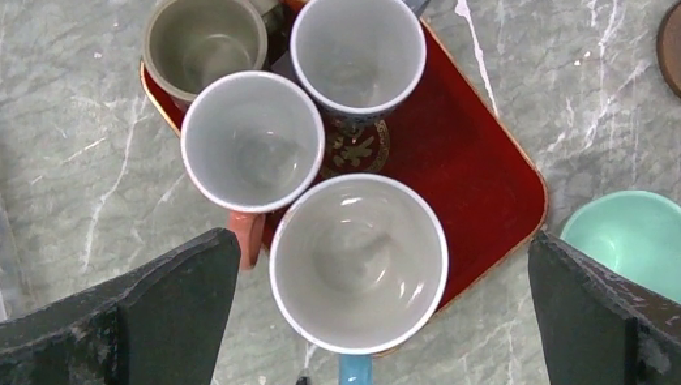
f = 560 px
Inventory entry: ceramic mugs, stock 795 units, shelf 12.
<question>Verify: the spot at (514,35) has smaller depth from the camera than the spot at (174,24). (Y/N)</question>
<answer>N</answer>
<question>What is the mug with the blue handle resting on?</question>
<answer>The red tray</answer>
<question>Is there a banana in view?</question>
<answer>No, there is no banana in view.</answer>
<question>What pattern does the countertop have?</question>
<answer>It is grey with white, marble-like veins.</answer>
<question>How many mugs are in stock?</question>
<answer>795 units</answer>
